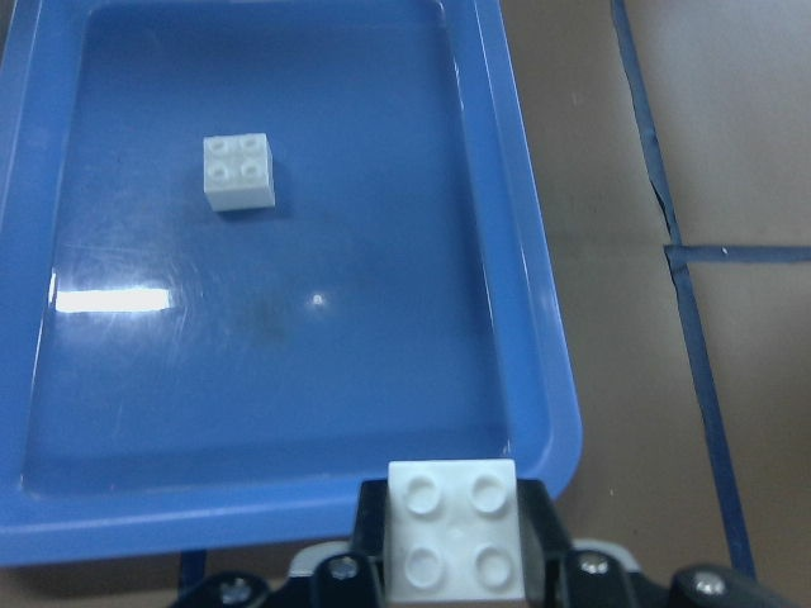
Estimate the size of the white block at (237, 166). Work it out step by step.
True span ≈ 3.7 cm
Endpoints: (235, 135), (240, 209)
Span in the image = √((240 - 235)² + (209 - 135)²) = 74 px
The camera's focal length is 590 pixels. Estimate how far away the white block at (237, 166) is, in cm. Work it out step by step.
Distance from the camera = focal length × true span / span in the image = 590 × 3.7 / 74 = 29.5 cm
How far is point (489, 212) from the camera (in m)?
0.303
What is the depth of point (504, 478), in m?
0.149
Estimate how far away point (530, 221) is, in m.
0.277
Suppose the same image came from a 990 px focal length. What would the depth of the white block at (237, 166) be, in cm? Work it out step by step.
Distance from the camera = focal length × true span / span in the image = 990 × 3.7 / 74 = 49.5 cm
